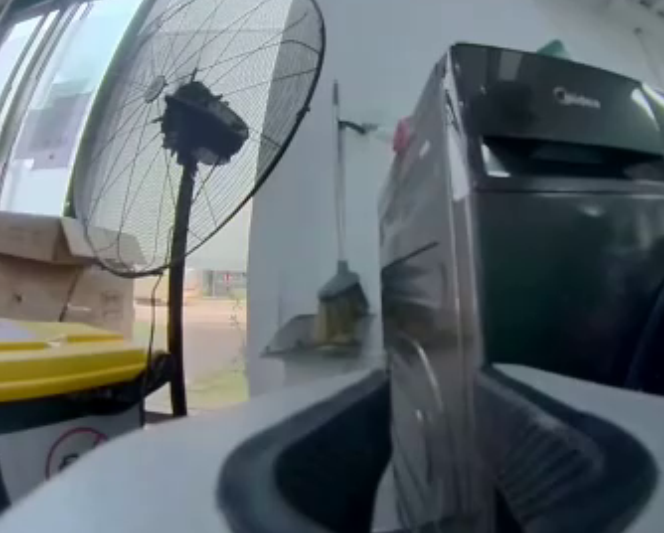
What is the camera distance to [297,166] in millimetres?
949

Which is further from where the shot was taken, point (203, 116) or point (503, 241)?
point (203, 116)

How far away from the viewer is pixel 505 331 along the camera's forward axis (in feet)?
0.516

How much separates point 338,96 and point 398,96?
0.721 feet

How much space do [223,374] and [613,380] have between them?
137.5 centimetres

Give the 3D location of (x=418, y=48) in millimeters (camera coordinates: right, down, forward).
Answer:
(305, -880, 983)

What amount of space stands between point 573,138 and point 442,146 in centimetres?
10.3

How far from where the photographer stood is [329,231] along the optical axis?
930 millimetres

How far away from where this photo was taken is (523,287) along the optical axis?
6.18 inches

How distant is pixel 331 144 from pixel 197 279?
0.805m

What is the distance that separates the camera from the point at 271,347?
737 millimetres

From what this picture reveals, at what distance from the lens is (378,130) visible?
3.145 ft

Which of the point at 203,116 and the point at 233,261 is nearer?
the point at 203,116

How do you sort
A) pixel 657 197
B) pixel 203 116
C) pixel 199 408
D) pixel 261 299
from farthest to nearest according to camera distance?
pixel 199 408 → pixel 261 299 → pixel 203 116 → pixel 657 197

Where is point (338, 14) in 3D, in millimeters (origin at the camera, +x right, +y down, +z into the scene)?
(-35, -1017, 996)

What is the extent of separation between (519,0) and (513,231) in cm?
182.6

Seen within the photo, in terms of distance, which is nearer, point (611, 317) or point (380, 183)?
point (611, 317)

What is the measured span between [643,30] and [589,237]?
107.59 inches

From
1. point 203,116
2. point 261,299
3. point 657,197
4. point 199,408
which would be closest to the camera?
point 657,197

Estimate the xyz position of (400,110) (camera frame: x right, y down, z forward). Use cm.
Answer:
(22.4, -55.9, 96.2)

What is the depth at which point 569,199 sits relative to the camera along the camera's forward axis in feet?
0.509

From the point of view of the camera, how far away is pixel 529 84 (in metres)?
0.166

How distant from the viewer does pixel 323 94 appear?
96.9 centimetres
